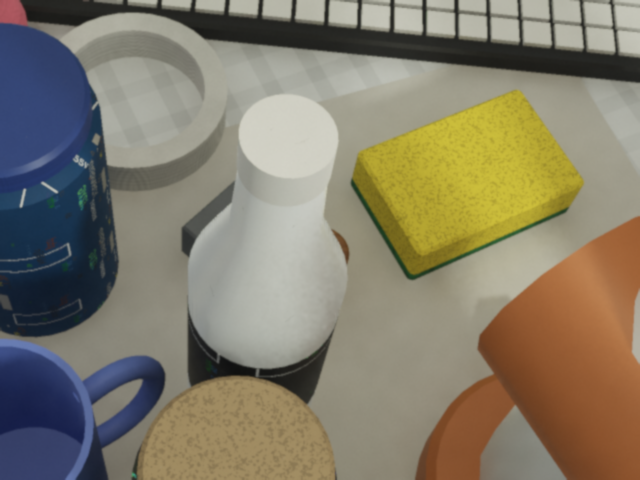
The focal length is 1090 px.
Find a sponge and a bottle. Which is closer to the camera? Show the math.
Sponge: pixel (464, 183), depth: about 56.3 cm
Bottle: pixel (270, 256), depth: about 36.4 cm
Depths: 36.4 < 56.3
Closer: bottle
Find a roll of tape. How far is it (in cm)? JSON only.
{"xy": [178, 54], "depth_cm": 60.3}
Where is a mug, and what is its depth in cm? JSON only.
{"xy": [58, 414], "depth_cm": 48.3}
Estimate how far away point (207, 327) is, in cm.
40.4
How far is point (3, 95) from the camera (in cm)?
41.6
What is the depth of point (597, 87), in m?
0.64
